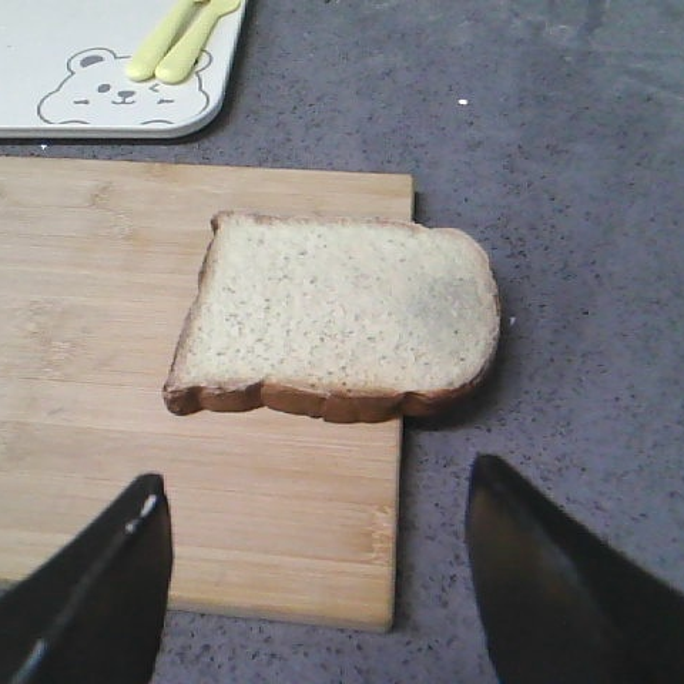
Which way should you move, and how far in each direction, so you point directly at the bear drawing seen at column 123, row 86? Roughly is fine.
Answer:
134 mm left / 55 mm up
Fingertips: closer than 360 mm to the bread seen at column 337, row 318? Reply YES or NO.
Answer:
YES
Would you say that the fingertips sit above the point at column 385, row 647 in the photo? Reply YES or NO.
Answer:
YES
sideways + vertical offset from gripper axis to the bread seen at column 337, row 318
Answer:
7 mm right / 35 mm down
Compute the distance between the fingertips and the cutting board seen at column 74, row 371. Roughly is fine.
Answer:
232 mm
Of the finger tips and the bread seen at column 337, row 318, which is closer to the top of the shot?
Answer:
the bread seen at column 337, row 318
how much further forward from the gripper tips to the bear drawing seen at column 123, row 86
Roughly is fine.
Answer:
410 mm
